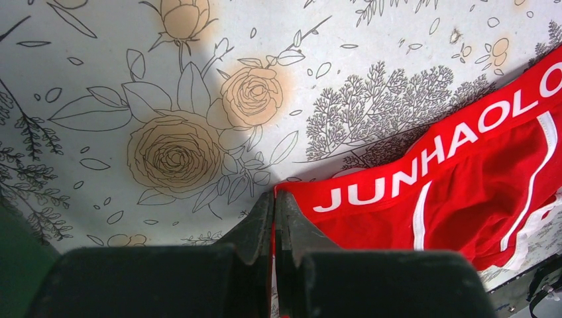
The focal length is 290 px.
**If I'm looking through this camera, how far away is the waistband located at <411, 165>?**
Approximately 162mm.

**which of the surface at <69, 67> and the surface at <305, 204> does the camera see from farther away**
The surface at <305, 204>.

**Could you estimate how far the surface at <462, 169> is from the camera?**
Approximately 188mm.

